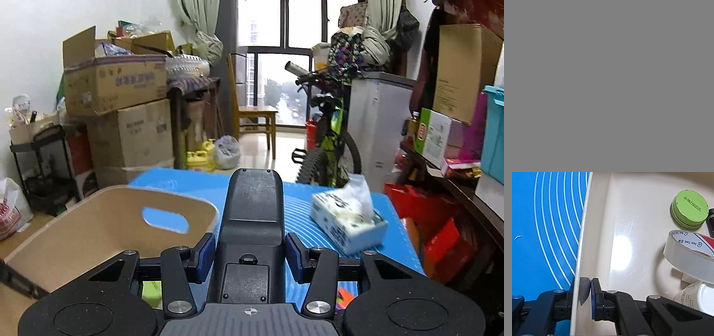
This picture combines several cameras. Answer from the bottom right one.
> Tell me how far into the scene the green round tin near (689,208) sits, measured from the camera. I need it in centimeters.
~23.0 cm
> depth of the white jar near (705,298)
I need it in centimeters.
~15.0 cm
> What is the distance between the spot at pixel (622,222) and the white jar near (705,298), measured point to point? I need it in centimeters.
~13.0 cm
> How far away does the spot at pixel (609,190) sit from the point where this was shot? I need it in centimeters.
~23.7 cm
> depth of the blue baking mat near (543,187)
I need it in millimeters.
~239 mm
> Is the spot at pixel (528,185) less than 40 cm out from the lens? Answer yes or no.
Yes
